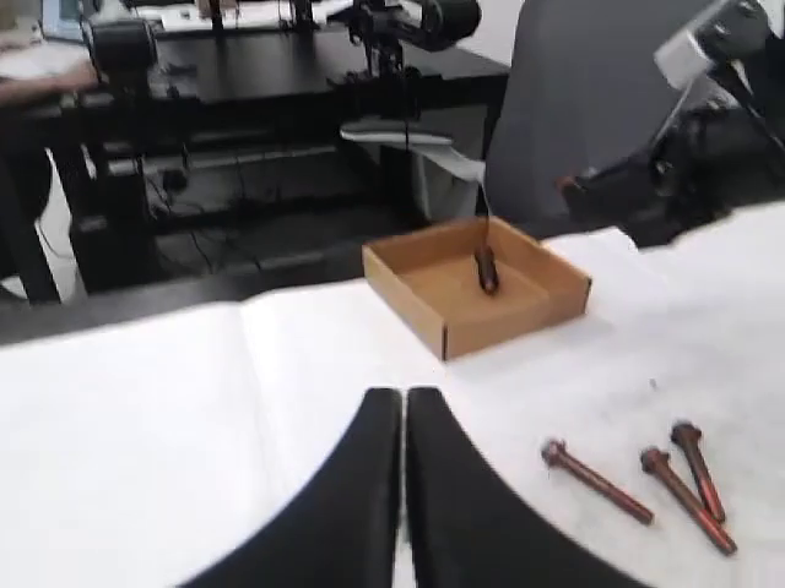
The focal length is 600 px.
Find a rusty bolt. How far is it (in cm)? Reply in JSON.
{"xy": [685, 434], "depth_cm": 40.2}
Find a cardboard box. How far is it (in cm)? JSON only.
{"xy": [423, 270], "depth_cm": 61.6}
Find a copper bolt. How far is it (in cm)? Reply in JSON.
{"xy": [555, 450], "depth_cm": 38.7}
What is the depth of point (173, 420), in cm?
43.0
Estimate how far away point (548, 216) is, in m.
1.141
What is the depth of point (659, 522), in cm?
35.8
